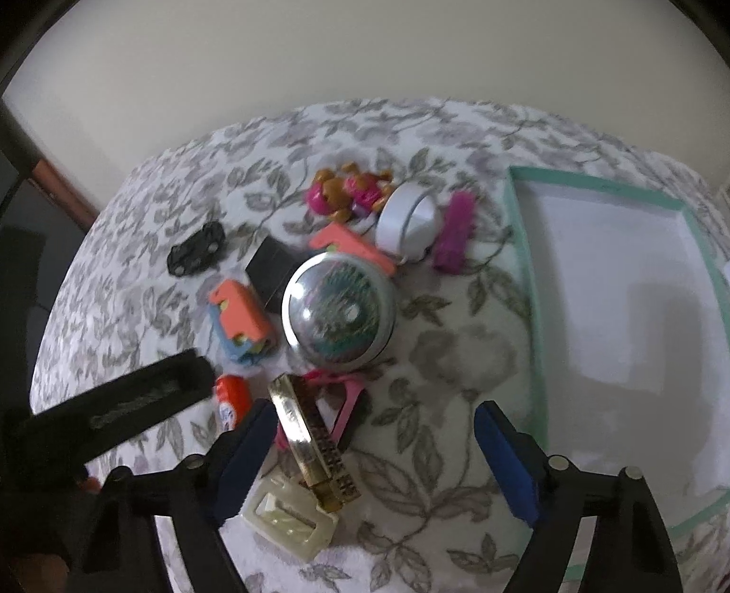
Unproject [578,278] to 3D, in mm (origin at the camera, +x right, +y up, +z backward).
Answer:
(160, 17, -176)

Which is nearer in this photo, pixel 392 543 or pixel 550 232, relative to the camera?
pixel 392 543

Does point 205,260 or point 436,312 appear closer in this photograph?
point 436,312

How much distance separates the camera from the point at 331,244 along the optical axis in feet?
0.713

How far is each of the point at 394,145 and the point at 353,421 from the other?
0.275 meters

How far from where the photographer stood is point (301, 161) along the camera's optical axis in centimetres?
29.9

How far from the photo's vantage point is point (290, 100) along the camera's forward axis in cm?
40.8

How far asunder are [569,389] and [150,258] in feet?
1.517

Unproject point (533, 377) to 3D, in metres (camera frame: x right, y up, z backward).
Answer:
(0.103, -0.047, -0.151)

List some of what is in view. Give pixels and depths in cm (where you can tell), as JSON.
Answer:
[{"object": "red bottle", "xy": [230, 398], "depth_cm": 17.5}, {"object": "cream hair clip", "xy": [287, 514], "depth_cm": 13.3}, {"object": "round clear-lidded tin", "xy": [337, 315]}, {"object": "purple clip", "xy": [456, 232], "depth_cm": 21.0}, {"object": "mint-edged white box", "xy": [525, 272]}, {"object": "gold harmonica", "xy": [313, 442], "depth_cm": 13.5}]

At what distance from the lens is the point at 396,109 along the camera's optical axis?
33.1 cm

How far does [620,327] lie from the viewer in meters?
0.152

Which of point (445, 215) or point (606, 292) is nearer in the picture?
point (606, 292)

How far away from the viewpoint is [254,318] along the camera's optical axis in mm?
200

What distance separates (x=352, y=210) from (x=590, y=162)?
27.6 cm

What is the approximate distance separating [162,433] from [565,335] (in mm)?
331

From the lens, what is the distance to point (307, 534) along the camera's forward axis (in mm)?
122

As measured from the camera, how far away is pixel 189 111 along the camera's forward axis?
0.443 meters
